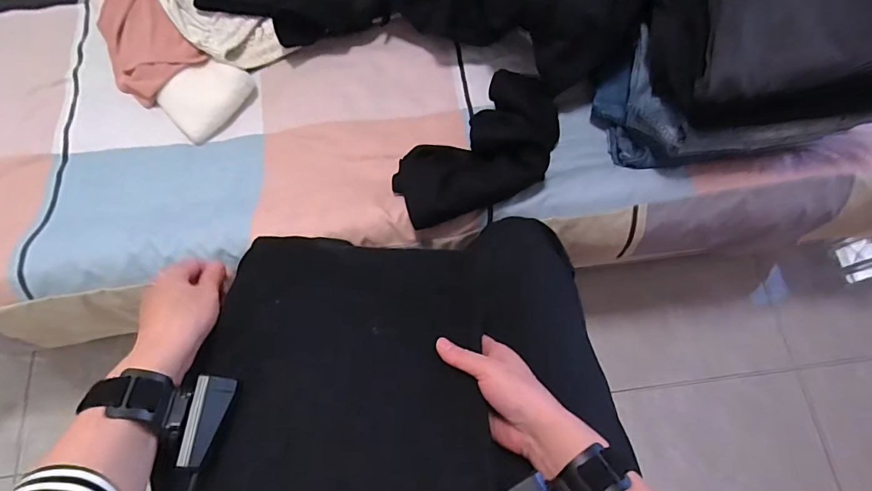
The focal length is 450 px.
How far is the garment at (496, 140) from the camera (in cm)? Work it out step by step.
Edges: (411, 224), (551, 97)
Physical size ≈ 27.0 cm
Apparent size = sqrt((551 - 411)^2 + (224 - 97)^2) = 189 px
Depth = focal length * physical size / apparent size = 450 * 27.0 / 189 = 64.3 cm
